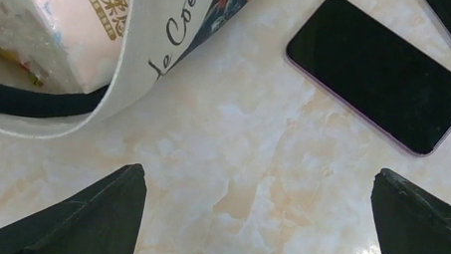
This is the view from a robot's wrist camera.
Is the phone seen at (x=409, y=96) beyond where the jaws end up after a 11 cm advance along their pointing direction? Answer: yes
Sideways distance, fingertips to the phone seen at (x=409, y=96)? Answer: right: 124 mm
